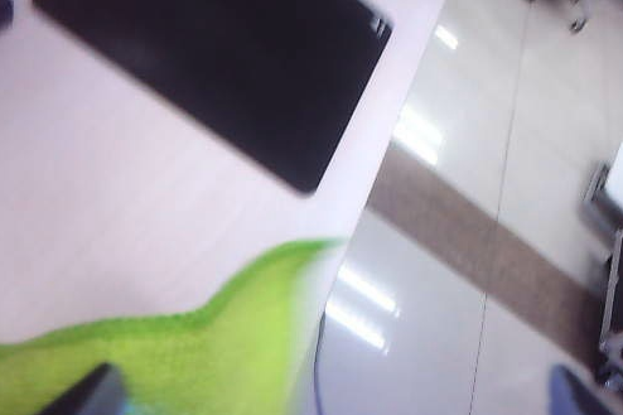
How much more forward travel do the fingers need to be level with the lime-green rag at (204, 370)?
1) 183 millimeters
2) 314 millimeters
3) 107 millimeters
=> 1
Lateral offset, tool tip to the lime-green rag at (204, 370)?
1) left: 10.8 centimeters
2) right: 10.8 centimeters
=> 1
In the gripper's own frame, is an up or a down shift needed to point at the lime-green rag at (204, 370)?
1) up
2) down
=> 2
